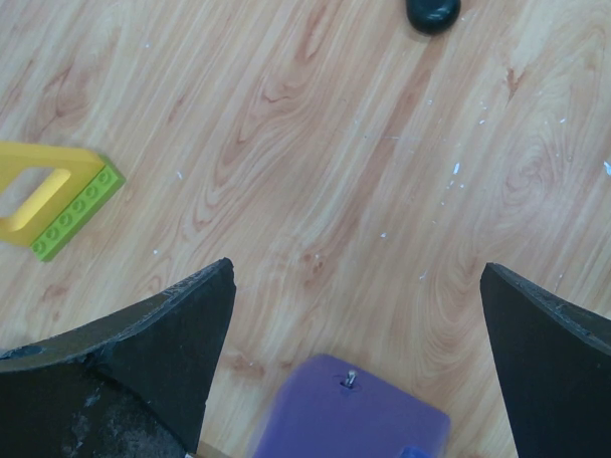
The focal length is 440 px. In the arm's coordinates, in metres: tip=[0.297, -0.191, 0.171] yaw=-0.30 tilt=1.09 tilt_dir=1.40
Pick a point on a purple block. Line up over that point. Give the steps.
Purple block: pixel (334, 420)
Spot straight below the gripper: (412, 288)
Gap right in the image ≈ -0.033 m
Gap up in the image ≈ -0.071 m
Image right, in the arm's axes = (cos(yaw), sin(yaw)) = (cos(-0.30), sin(-0.30)) = (0.955, -0.296)
Image up, in the arm's axes = (-sin(yaw), cos(yaw)) = (0.296, 0.955)
Move = gap right × image right + gap up × image up = -0.033 × (0.955, -0.296) + (-0.071) × (0.296, 0.955) = (-0.053, -0.058) m
New position = tip + move = (0.297, -0.191) + (-0.053, -0.058) = (0.244, -0.249) m
Distance to move = √((-0.053)² + (-0.058)²) = 0.079 m
Already lined up (within 0.02 m)? 0.079 ≥ 0.02, so no
